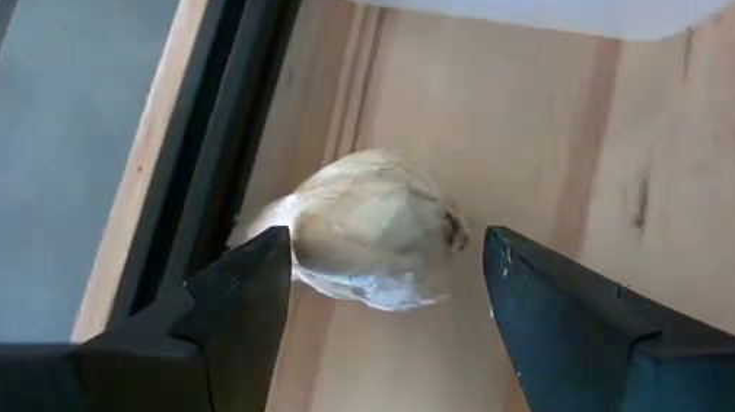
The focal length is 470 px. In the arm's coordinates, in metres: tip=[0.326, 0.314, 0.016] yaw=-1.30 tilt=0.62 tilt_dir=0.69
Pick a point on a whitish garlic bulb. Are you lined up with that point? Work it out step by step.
Whitish garlic bulb: pixel (369, 229)
Spot straight below the gripper: (393, 250)
Error right in the picture ~ -0.004 m
Error up in the picture ~ 0.004 m
Picture right, in the arm's axes = (cos(yaw), sin(yaw)) = (cos(-1.30), sin(-1.30)) = (0.267, -0.964)
Picture up, in the arm's axes = (-sin(yaw), cos(yaw)) = (0.964, 0.267)
Move = error right * picture right + error up * picture up = -0.004 * (0.267, -0.964) + 0.004 * (0.964, 0.267) = (0.003, 0.005) m
Goal = tip + move = (0.326, 0.314) + (0.003, 0.005) = (0.329, 0.319) m
Length of the move = sqrt(0.003**2 + 0.005**2) = 0.006 m
Lined up (within 0.02 m)? 0.006 < 0.02, so yes
